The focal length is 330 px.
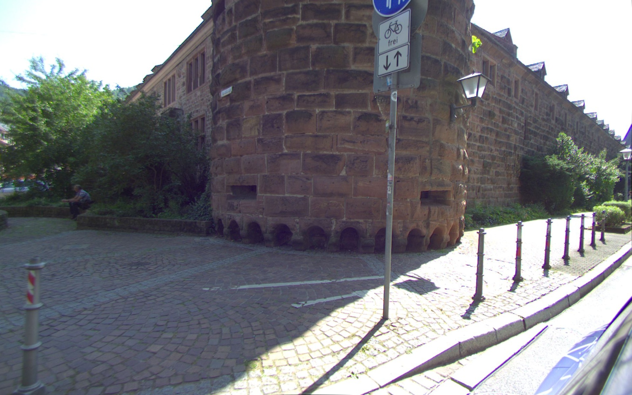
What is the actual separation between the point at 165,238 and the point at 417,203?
6012 millimetres

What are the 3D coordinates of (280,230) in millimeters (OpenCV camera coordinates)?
(-686, 776, 7225)

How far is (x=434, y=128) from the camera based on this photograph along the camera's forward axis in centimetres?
707

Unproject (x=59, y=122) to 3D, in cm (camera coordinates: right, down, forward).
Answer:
(-1324, -358, 1717)

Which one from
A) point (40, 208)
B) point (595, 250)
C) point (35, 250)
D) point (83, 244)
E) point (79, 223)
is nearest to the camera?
point (35, 250)

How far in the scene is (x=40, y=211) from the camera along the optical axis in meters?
12.4

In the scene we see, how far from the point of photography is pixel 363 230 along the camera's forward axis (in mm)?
6614

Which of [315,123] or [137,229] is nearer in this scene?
[315,123]

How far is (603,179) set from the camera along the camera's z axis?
26356mm

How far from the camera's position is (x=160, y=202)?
9.50 meters

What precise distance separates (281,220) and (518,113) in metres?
18.9

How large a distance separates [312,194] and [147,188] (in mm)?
6323

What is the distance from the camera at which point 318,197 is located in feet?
21.9

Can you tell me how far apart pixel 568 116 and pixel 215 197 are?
3184cm

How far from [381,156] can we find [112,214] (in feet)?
27.9

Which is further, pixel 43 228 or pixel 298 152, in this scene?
pixel 43 228

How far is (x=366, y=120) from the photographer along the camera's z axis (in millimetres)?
6533

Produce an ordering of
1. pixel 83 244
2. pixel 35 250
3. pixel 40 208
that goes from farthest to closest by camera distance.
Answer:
pixel 40 208 → pixel 83 244 → pixel 35 250

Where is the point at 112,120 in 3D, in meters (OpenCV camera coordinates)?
(-6.44, -2.28, 10.53)

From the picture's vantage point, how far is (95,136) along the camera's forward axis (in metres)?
10.1

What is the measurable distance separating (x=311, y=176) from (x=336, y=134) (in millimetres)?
972

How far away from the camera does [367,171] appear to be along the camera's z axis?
6.60 metres
